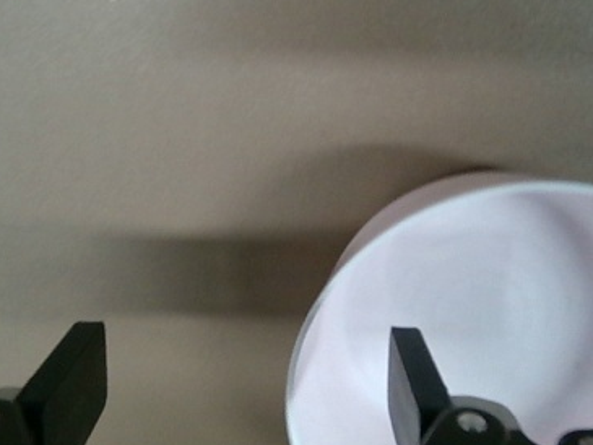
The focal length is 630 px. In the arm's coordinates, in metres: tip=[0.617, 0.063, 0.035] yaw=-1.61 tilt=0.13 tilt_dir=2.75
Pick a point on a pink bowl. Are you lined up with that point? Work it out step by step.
Pink bowl: pixel (541, 343)
Where the gripper would land: (258, 311)
Gap right in the image ≈ 0.088 m
Gap up in the image ≈ -0.011 m
Image right, in the arm's axes = (cos(yaw), sin(yaw)) = (cos(-1.61), sin(-1.61)) = (-0.039, -0.999)
Image up, in the arm's axes = (-sin(yaw), cos(yaw)) = (0.999, -0.039)
Move = gap right × image right + gap up × image up = 0.088 × (-0.039, -0.999) + (-0.011) × (0.999, -0.039) = (-0.014, -0.087) m
Target = tip + move = (0.617, 0.063) + (-0.014, -0.087) = (0.603, -0.024) m
Length of the move = √((-0.014)² + (-0.087)²) = 0.088 m
Lined up (within 0.02 m)? 0.088 ≥ 0.02, so no
